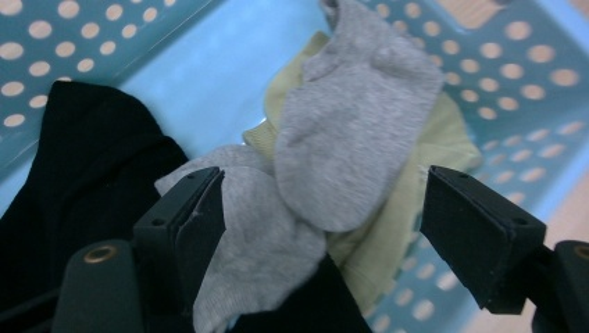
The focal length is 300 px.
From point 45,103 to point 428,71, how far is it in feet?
0.689

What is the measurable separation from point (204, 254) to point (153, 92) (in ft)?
0.451

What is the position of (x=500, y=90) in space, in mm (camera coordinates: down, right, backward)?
(-42, 114, -165)

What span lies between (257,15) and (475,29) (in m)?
0.129

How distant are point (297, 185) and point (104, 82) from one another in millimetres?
133

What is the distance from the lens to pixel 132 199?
155mm

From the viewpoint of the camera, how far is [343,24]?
6.50 inches

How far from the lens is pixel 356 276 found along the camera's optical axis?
15.8cm

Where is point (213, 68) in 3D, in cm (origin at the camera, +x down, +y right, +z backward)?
(-6.2, -5.1, -19.0)

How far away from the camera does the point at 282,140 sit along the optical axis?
0.470 ft

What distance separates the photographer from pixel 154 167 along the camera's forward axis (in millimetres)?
159

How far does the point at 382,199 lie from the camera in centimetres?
16.4

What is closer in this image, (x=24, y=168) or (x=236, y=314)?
(x=236, y=314)

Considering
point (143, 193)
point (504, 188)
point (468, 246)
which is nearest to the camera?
point (468, 246)

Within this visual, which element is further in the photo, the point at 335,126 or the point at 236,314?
the point at 335,126

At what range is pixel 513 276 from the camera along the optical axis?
0.068 m

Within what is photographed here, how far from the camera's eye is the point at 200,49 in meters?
0.191
